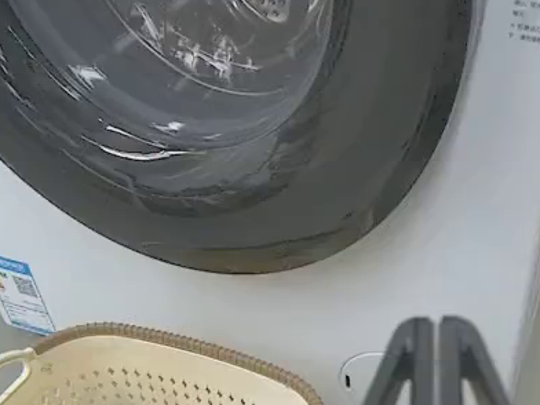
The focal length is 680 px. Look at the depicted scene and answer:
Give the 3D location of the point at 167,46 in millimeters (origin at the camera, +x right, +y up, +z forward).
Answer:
(-80, 127, 614)

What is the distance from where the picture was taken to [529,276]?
50.4 cm

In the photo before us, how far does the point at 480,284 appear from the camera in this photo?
52.8cm

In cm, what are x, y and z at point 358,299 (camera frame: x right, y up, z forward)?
(7.8, -8.5, 59.9)

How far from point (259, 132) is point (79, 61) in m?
0.179

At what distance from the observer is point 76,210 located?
25.32 inches

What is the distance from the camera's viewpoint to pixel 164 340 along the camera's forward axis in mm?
655

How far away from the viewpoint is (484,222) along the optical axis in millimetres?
498

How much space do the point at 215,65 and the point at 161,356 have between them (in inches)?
10.69

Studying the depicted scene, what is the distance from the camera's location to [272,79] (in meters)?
0.567

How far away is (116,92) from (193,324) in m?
0.238

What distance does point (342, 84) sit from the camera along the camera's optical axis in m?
0.457

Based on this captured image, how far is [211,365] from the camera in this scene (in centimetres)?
64.1

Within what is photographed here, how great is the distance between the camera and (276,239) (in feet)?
1.779

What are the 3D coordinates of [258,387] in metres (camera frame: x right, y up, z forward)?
(-0.012, -0.168, 0.620)
